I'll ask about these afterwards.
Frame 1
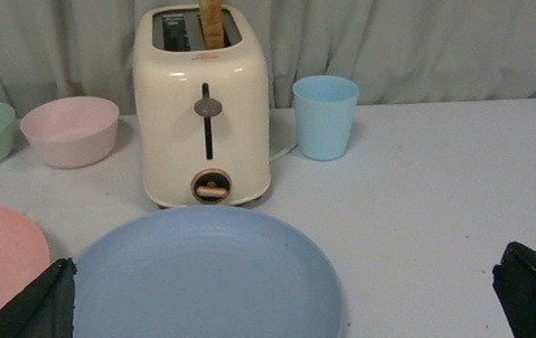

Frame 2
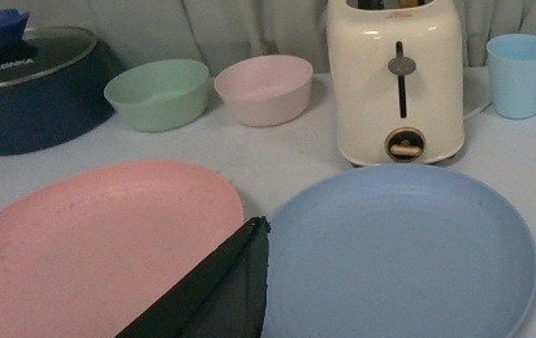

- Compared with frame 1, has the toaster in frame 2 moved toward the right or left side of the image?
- right
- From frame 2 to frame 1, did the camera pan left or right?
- right
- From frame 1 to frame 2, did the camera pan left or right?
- left
